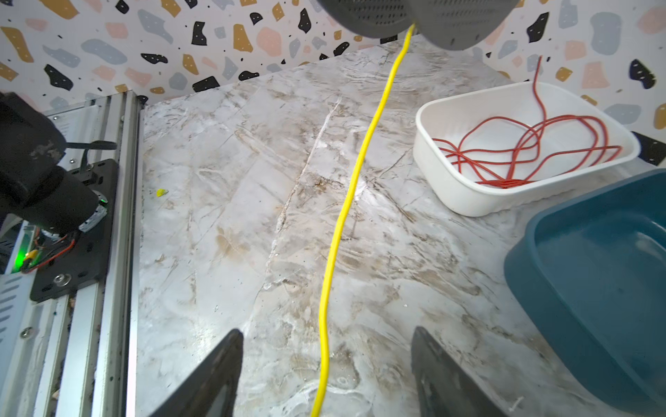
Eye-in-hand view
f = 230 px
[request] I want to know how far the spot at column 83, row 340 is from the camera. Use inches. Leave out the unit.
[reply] 9.3
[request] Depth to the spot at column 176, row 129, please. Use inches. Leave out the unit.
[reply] 16.7
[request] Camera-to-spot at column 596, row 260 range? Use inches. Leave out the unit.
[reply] 10.4
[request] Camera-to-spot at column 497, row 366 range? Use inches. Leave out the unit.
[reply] 8.5
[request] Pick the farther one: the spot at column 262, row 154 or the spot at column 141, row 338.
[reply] spot at column 262, row 154
